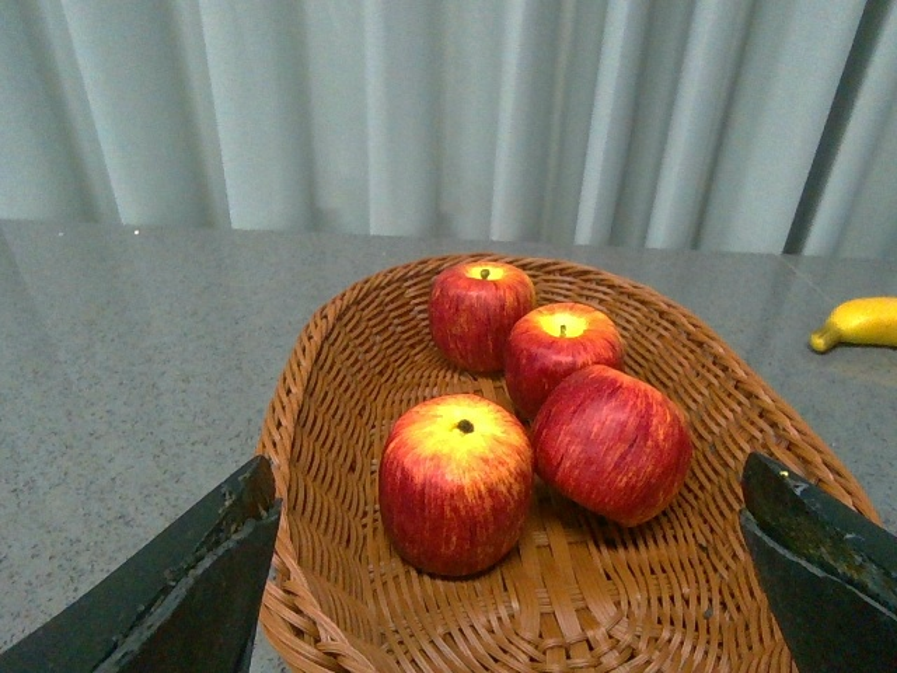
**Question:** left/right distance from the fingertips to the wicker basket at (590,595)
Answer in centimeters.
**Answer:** 5.0 cm right, roughly.

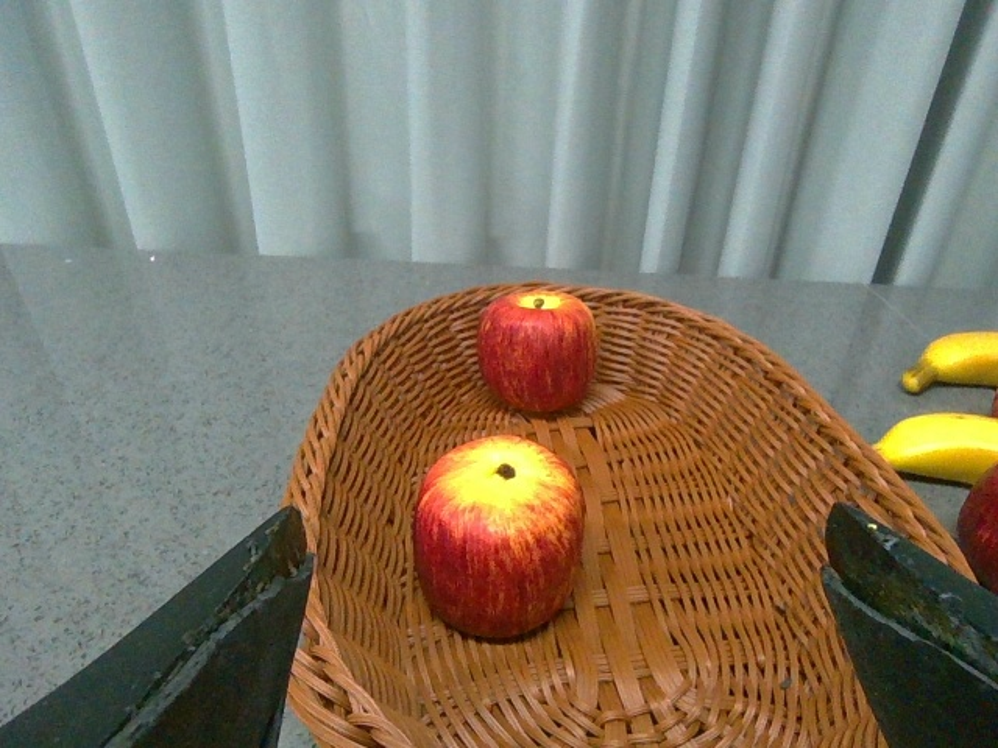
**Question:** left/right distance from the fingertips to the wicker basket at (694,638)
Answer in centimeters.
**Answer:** 6.7 cm right, roughly.

